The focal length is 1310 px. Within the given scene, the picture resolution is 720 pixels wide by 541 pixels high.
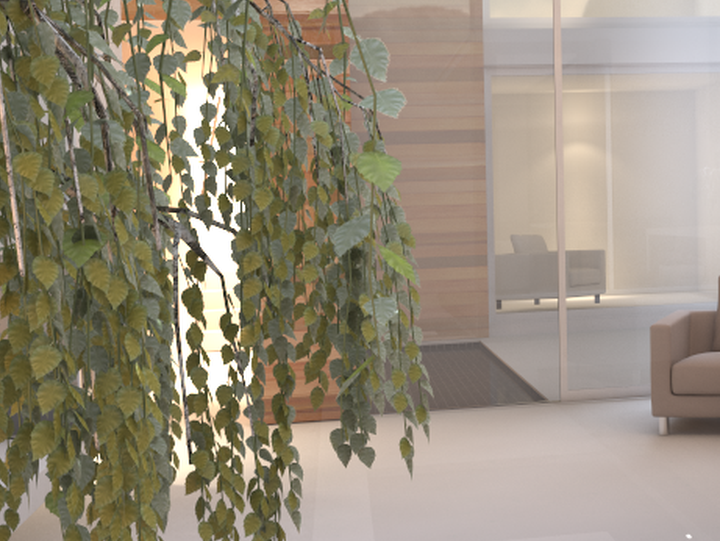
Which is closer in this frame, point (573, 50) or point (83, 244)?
point (83, 244)

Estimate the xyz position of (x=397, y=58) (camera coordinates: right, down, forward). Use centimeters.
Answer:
(9, -54, 337)

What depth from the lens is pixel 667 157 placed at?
11.1 ft

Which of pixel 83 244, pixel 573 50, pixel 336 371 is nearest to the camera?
pixel 83 244

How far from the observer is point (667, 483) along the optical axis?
11.2 feet

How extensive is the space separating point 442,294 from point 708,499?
91 centimetres

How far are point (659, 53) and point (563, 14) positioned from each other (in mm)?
279

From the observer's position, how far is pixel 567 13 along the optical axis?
337cm

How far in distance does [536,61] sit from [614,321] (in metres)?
0.71

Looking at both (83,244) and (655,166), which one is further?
(655,166)

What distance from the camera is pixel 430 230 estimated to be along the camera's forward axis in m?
3.39

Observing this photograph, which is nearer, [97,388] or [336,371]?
[97,388]

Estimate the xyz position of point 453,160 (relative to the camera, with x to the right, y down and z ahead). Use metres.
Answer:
(0.24, -0.28, 3.38)

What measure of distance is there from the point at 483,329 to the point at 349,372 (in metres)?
2.07

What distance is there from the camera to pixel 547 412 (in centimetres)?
341

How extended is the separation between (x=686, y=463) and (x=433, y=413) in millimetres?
693

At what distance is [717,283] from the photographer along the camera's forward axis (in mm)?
3407

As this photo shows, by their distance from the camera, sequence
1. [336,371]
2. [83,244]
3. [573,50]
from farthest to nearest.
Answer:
1. [573,50]
2. [336,371]
3. [83,244]

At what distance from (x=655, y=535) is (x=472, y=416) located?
0.59m

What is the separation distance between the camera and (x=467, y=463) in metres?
3.42

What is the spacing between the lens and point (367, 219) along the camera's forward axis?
0.89 meters

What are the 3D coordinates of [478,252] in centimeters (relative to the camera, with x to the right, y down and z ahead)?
(31, -5, 339)

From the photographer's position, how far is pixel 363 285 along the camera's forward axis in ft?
4.44
